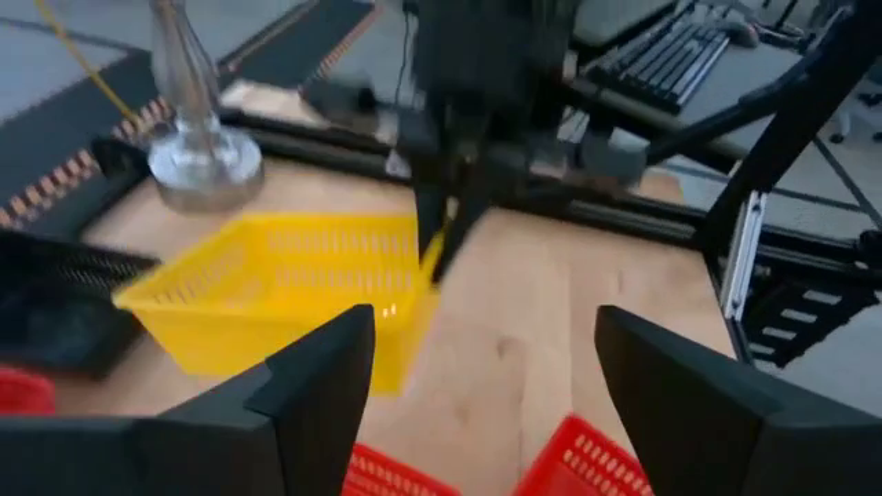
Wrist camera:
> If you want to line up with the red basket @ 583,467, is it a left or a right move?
right
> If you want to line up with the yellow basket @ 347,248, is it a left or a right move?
left
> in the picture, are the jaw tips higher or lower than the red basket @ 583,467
higher
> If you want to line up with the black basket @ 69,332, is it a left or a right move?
left
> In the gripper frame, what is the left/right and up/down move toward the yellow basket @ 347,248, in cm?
7.4 centimetres left, then 4.2 centimetres down
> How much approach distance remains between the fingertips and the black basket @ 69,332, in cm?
24.7 centimetres
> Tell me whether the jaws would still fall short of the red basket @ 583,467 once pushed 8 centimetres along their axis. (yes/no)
yes
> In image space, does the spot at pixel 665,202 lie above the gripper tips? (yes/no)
yes
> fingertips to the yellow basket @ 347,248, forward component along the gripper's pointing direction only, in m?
0.180 metres
